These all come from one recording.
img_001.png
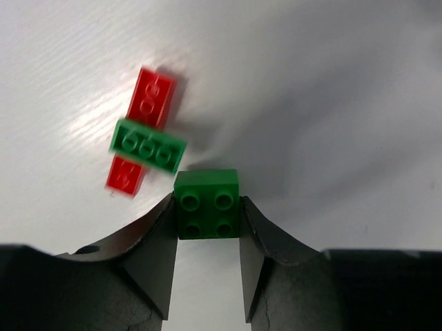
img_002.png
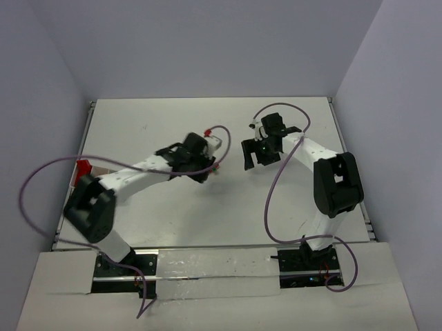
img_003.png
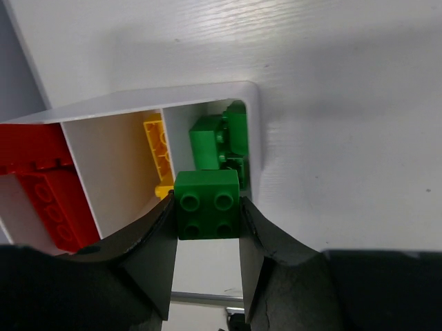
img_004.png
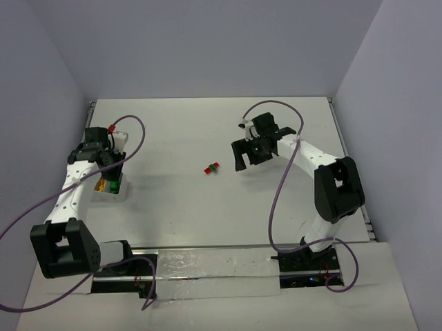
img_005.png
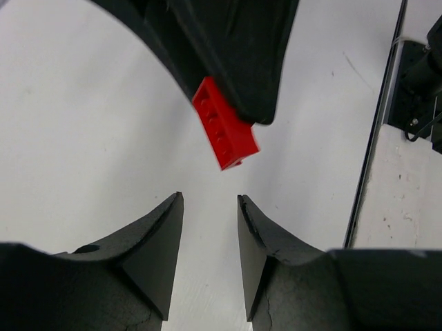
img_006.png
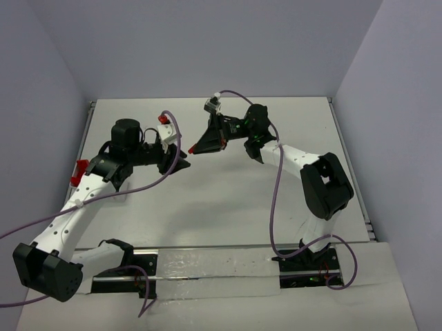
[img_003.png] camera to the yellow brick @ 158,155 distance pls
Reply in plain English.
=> 8.6 in from the camera.
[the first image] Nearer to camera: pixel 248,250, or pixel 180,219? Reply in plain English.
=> Pixel 248,250 is nearer the lens.
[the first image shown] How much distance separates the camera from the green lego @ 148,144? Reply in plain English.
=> 4.8 in.
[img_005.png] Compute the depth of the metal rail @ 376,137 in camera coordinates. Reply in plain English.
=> It's 17.7 in away.
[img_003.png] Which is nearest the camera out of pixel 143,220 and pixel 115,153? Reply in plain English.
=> Looks like pixel 143,220.
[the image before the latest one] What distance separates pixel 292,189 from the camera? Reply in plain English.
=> Approximately 16.3 in.
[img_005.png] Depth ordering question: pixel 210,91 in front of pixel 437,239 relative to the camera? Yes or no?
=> Yes
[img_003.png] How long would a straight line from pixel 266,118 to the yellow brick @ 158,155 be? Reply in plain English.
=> My estimate is 3.8 in.
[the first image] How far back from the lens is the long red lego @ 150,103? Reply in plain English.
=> The camera is 4.9 in from the long red lego @ 150,103.
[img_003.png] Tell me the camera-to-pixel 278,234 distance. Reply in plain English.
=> About 3.6 in.
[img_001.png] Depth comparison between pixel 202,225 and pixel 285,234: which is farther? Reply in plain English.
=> Pixel 202,225 is the farther one.
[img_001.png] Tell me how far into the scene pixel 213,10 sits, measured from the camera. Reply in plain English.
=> About 4.9 in.
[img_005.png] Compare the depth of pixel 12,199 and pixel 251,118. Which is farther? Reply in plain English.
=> Pixel 12,199, I'd say.
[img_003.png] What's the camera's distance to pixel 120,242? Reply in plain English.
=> Maybe 3.2 in.
